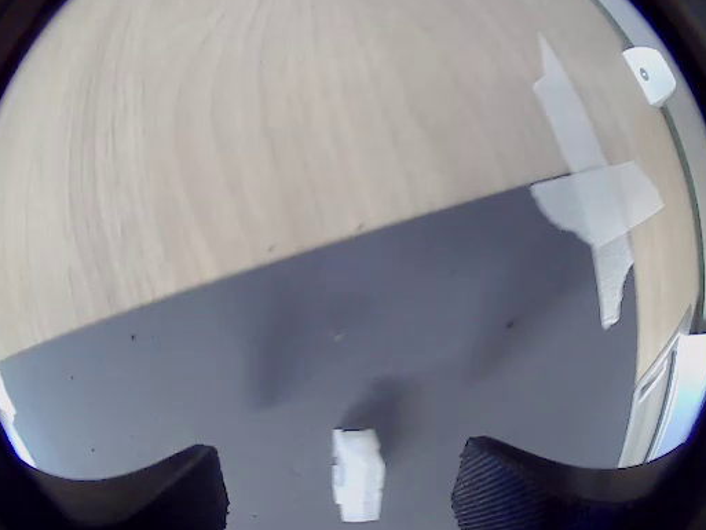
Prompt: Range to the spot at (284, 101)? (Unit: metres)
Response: approximately 0.109 m

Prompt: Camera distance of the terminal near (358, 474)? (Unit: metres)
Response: approximately 0.090 m

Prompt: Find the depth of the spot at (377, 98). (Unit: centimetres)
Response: approximately 11.3 cm

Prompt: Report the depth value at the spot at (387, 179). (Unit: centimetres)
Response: approximately 11.2 cm

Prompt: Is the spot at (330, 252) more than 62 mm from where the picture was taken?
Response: yes

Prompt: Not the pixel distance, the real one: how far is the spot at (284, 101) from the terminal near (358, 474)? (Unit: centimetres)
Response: approximately 11.1 cm

